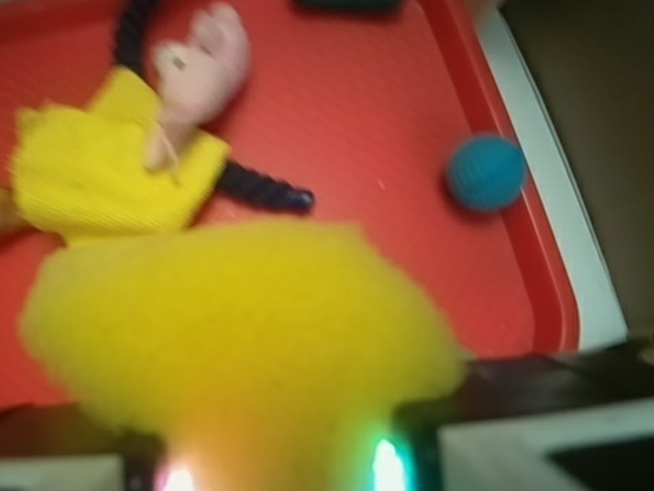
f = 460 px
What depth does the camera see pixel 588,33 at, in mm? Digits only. 262
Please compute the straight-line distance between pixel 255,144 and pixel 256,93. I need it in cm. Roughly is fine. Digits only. 3
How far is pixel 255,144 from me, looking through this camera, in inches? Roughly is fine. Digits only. 11
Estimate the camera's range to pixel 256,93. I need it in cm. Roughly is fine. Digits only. 28
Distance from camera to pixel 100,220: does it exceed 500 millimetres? no
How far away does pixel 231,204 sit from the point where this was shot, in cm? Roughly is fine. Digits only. 25
